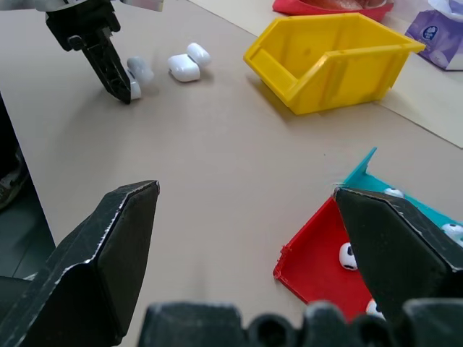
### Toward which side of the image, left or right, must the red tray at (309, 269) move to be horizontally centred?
Left.

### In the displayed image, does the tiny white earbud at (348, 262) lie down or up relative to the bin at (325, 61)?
Down.

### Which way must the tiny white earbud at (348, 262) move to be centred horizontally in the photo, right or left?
Left.

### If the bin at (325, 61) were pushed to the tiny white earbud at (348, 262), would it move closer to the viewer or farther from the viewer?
Closer.

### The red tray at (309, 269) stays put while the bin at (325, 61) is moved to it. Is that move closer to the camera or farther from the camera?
Closer.

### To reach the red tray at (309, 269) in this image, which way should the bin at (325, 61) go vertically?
Down.

